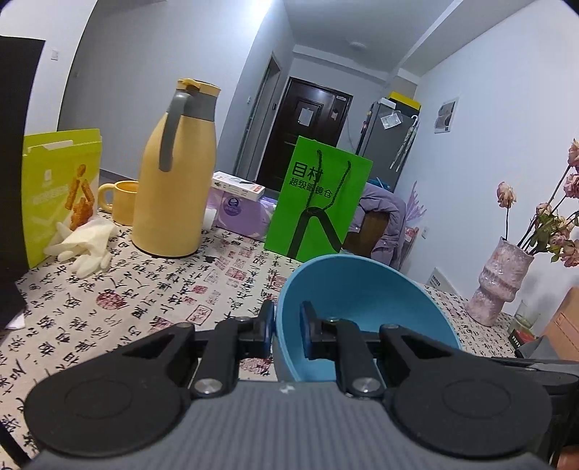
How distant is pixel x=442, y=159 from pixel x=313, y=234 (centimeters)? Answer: roughly 197.4 centimeters
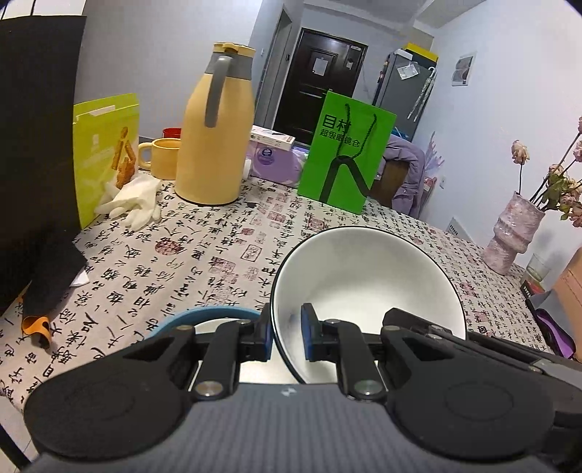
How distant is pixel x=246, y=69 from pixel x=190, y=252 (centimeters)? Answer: roughly 34.6 centimeters
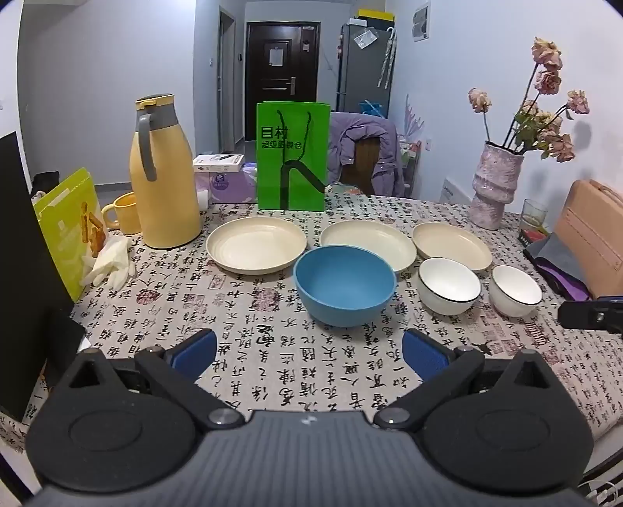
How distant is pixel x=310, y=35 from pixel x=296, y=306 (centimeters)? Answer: roughly 502.0 centimeters
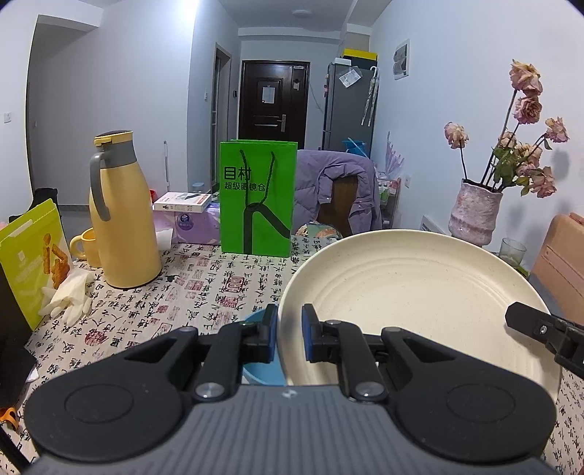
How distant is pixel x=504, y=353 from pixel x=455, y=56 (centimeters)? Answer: roughly 168.6 centimeters
